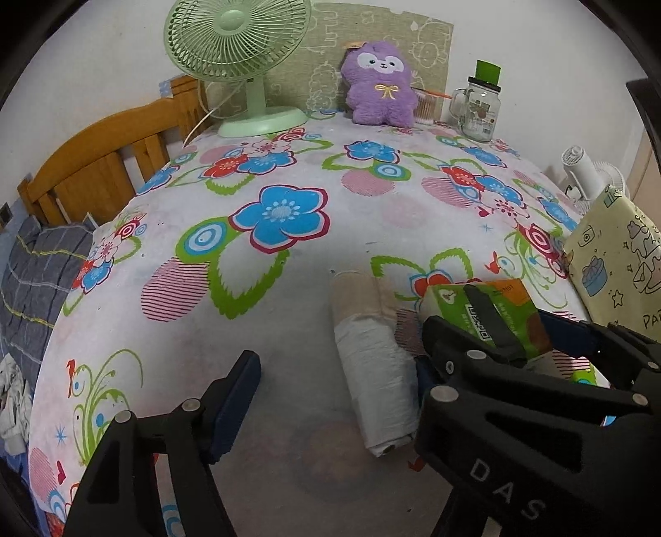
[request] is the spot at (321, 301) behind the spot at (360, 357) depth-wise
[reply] Yes.
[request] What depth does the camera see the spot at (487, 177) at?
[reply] 28.2 cm.
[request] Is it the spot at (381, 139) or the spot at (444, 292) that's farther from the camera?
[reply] The spot at (381, 139).
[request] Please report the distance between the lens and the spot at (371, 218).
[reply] 20.0 cm.
